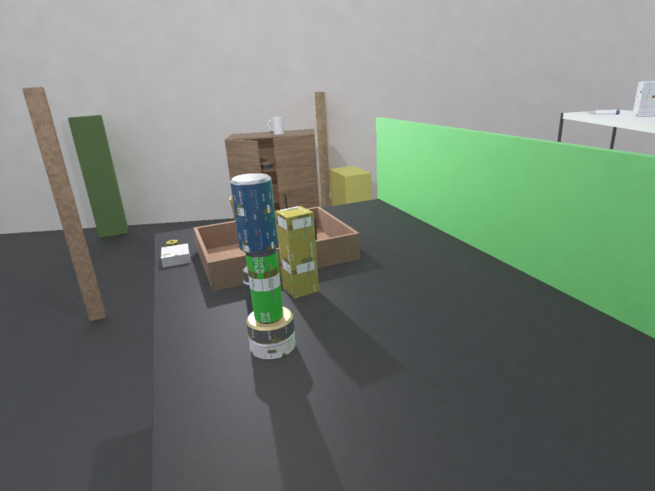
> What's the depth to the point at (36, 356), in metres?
2.174 metres
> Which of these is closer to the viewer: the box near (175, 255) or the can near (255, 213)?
The can
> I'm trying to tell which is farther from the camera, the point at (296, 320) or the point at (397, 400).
The point at (296, 320)
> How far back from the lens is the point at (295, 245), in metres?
0.963 metres
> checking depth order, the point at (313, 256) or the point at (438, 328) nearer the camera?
The point at (438, 328)
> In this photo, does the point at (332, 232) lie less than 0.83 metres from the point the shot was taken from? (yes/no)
No
